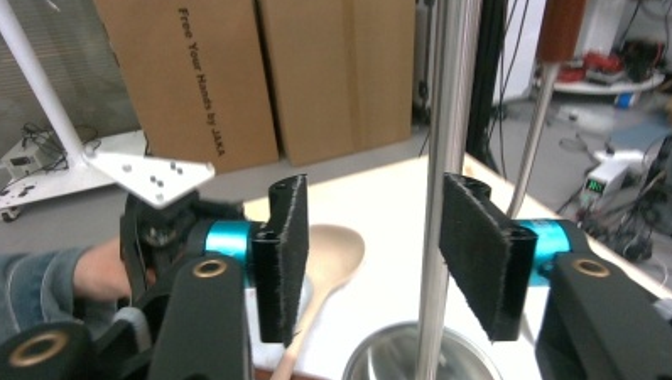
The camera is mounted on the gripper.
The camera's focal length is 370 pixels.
### What's the depth of the pole seen at [443, 157] in this frame? Use centimetres. A rough figure will do. Tell me briefly.
20 cm.

### If I'm looking through this camera, how far away is pixel [333, 188]? Use centimetres. A rough figure will do. Tell me briefly.
Somewhere near 65 cm.

### I want to know how far pixel [140, 247] is from the pole seen at [443, 157]. Use centimetres. A rough figure will do. Tell me briefly.
Roughly 25 cm.

